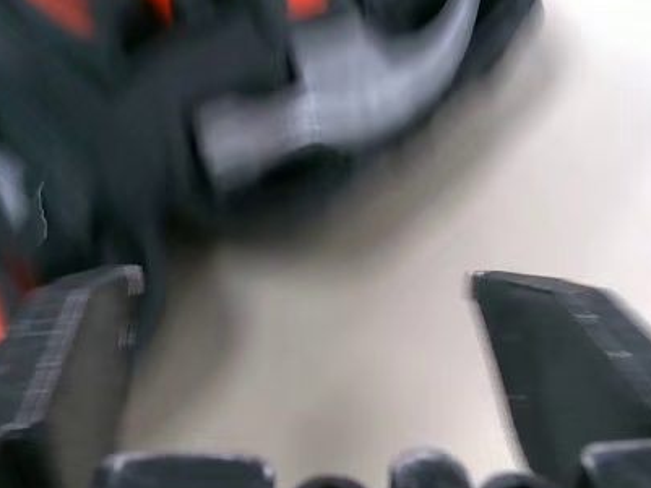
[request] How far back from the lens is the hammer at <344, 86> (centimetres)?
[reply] approx. 20 cm
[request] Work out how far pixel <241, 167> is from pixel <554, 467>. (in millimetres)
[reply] approx. 132 mm
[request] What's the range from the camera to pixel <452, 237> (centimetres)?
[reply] approx. 18 cm
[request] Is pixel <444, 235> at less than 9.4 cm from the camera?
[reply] no
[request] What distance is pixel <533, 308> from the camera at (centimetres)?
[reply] approx. 9 cm
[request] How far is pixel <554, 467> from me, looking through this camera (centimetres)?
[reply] approx. 8 cm
